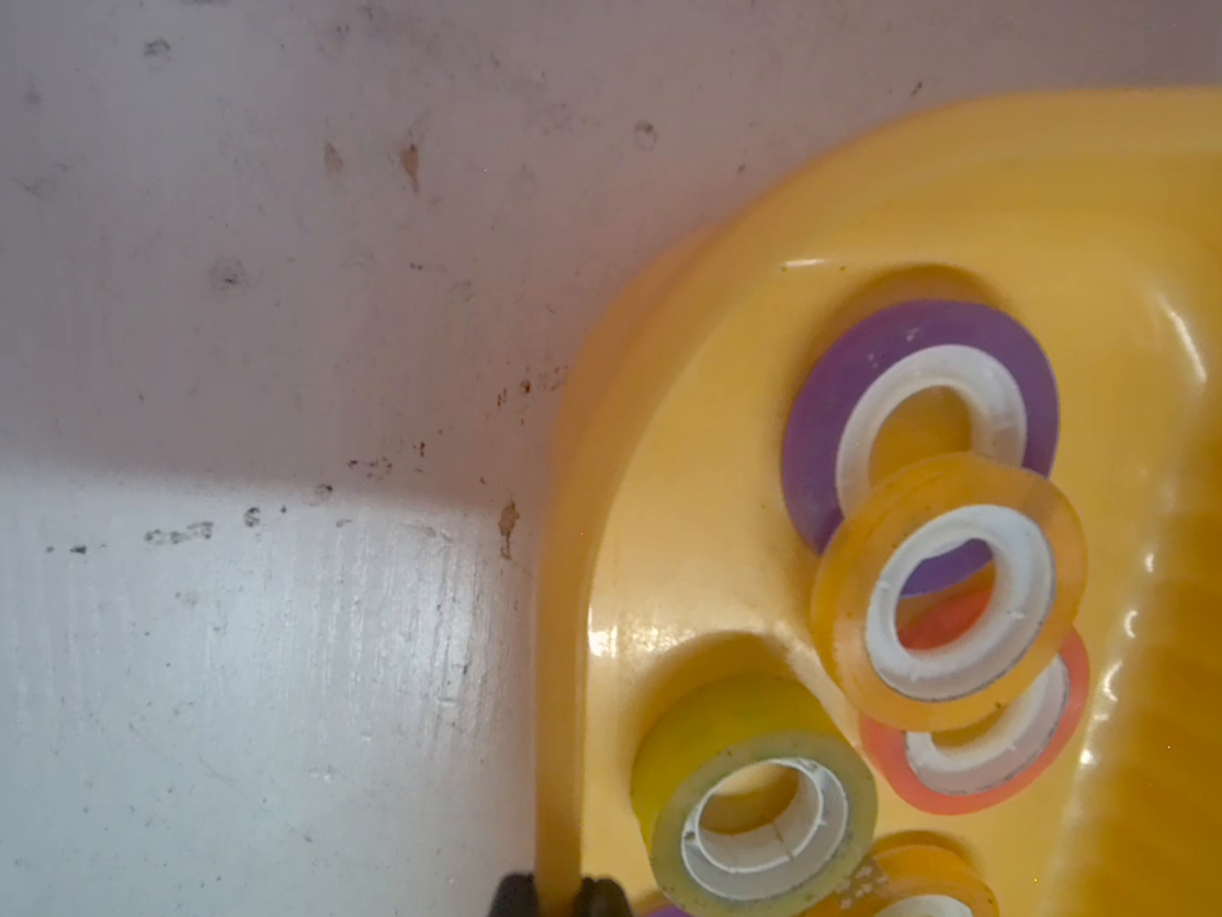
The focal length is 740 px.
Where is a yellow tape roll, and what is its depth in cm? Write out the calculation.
Pixel: (749, 874)
Edge pixels: (671, 708), (818, 898)
Apparent size = √((818 - 671)² + (898 - 708)²) = 240 px
Physical size ≈ 5.3 cm
Depth = focal length · physical size / apparent size = 740 · 5.3 / 240 = 16.3 cm
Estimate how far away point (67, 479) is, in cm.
12.7
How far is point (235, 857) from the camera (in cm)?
15.8
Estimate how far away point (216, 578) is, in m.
0.137
